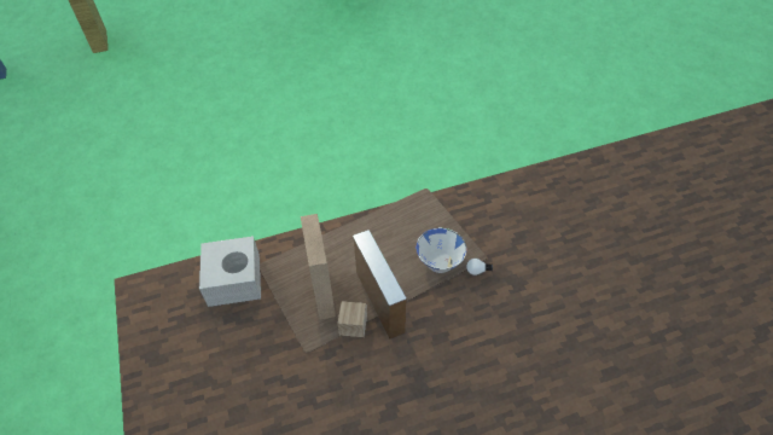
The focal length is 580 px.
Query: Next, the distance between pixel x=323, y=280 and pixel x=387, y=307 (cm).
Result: 10.9
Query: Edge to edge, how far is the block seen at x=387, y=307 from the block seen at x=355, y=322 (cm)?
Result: 1.7
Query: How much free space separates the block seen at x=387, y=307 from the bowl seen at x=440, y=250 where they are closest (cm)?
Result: 7.5
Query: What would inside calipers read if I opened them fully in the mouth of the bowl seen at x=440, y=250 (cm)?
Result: 8.8
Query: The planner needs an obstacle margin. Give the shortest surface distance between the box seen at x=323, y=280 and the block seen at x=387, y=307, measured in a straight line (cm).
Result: 5.2
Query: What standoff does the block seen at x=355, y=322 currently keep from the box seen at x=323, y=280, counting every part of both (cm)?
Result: 1.2
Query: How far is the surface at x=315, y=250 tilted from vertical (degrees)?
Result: 90
